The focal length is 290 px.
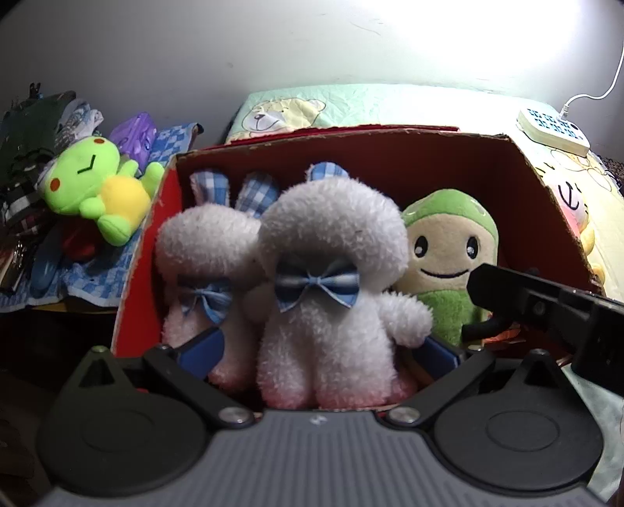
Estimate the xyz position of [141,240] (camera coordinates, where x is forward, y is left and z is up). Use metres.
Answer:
(0.159, 0.114, 0.012)

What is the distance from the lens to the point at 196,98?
54.2 centimetres

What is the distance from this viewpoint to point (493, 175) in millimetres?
232

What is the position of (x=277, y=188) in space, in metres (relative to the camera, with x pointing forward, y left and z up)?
(0.231, 0.036, 0.058)

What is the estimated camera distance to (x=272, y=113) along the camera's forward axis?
47.3 centimetres

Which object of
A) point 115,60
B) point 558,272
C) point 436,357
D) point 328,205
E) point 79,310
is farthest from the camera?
point 115,60

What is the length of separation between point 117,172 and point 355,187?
1.276ft

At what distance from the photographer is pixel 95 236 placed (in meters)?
0.327

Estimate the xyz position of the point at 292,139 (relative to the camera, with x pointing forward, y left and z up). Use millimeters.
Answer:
(205, 22, 91)

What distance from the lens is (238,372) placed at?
153mm

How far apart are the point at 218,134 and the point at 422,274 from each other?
25.49 inches

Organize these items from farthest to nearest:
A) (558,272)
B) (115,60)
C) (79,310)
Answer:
(115,60) → (79,310) → (558,272)

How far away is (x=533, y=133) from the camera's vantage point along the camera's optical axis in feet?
1.316

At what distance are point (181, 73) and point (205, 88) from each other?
7.0cm

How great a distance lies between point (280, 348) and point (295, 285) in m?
0.031

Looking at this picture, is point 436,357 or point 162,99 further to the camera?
point 162,99

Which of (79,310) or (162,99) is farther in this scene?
(162,99)

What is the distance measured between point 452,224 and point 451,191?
0.031 m

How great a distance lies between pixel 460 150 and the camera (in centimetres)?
21.5

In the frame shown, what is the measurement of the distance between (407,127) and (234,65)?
0.483 metres

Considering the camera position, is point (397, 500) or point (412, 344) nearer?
point (397, 500)

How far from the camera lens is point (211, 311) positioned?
158 mm

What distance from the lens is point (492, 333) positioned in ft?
0.458
